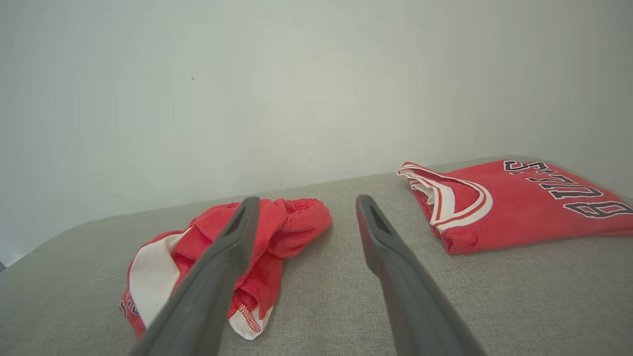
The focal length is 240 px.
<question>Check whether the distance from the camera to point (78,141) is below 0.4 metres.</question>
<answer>nope</answer>
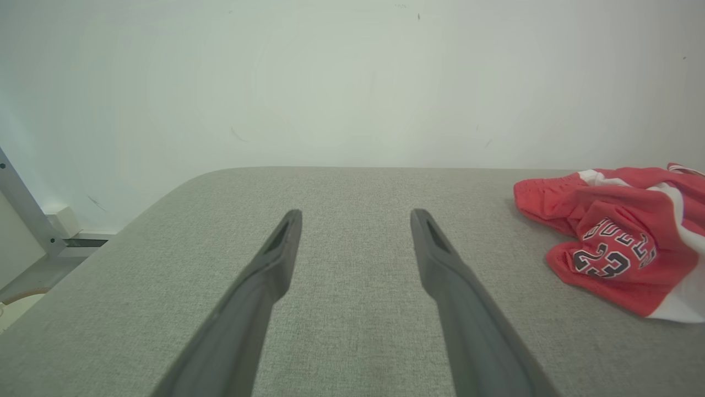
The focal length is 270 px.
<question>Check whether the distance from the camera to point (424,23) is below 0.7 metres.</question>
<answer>yep</answer>
